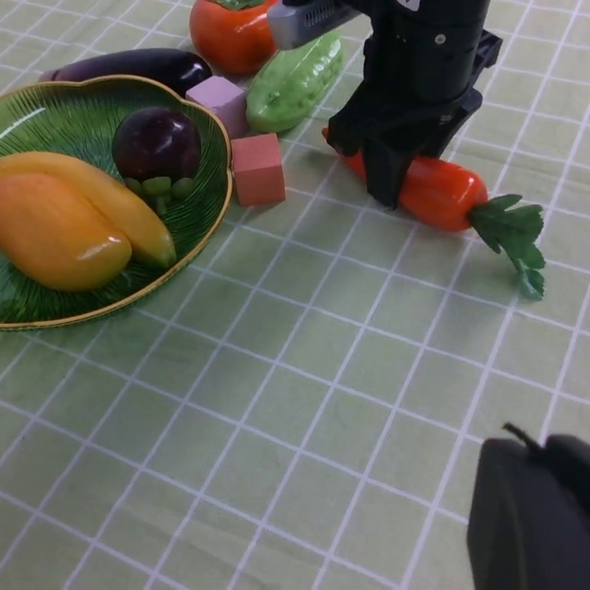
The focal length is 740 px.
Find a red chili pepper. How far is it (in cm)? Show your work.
Position in the image: (437, 190)
Endpoints: (409, 166), (542, 255)
Size in pixels = √((542 − 409)² + (255 − 166)²) = 160 px
Real size ≈ 9.9 cm
Distance = focal length × real size / size in pixels = 740 × 9.9 / 160 = 45.8 cm
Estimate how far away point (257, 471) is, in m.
0.42
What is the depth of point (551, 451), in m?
0.11
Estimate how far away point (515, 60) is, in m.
0.60
